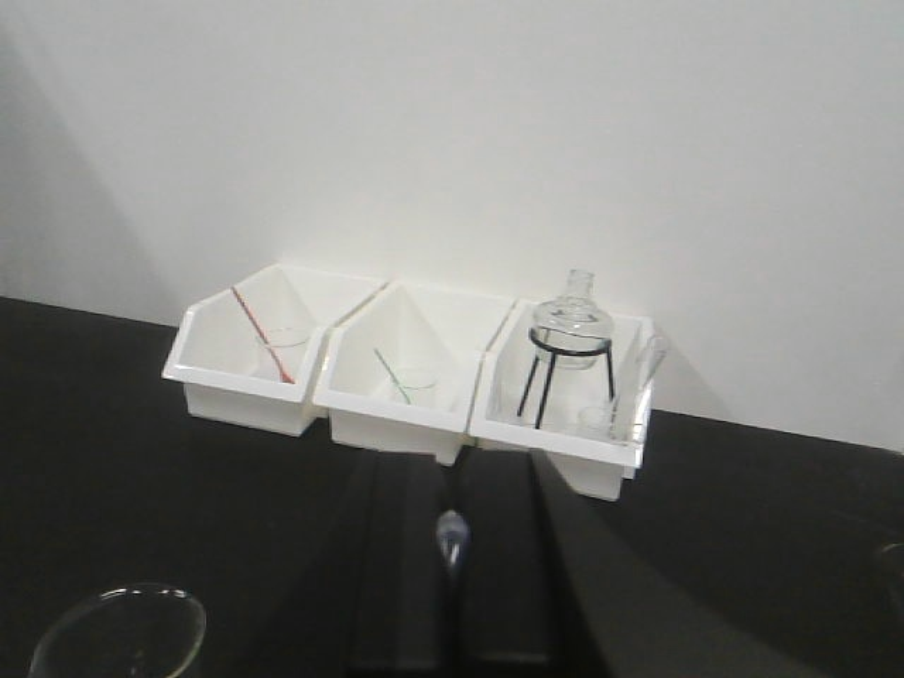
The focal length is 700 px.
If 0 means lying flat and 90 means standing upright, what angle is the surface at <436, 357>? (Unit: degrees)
74 deg
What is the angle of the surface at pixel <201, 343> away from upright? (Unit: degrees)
12 deg
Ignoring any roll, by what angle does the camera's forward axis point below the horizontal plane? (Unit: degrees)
22 deg
